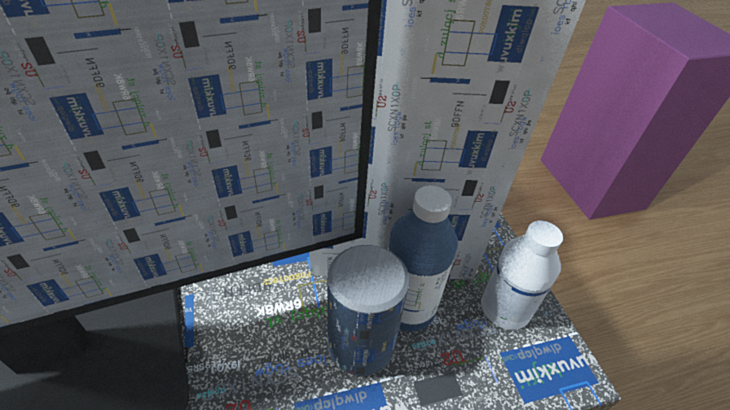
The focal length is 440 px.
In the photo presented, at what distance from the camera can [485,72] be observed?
12.57 inches

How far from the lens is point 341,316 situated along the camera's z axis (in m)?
0.35

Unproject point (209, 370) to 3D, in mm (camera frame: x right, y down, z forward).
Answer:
(-145, 155, 416)

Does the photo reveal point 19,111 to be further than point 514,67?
No

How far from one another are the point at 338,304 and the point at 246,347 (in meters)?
0.14

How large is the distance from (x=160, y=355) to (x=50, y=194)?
20.2cm

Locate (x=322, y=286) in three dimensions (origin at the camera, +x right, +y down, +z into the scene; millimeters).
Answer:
(-47, 90, 488)

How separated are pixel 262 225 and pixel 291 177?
0.175ft

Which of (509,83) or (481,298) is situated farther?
(481,298)

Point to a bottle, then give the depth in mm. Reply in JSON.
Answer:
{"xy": [424, 254], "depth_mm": 372}

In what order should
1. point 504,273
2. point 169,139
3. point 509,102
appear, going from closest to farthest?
point 169,139
point 509,102
point 504,273

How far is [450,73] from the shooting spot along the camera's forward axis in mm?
319

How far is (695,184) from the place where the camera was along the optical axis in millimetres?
2053

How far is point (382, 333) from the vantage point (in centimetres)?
36.3

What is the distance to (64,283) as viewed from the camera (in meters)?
0.33

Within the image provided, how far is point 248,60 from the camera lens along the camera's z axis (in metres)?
0.27

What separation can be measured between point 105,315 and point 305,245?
217 mm

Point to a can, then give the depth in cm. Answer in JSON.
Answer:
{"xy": [365, 307], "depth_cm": 33.5}

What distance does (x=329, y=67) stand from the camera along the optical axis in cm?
28.9
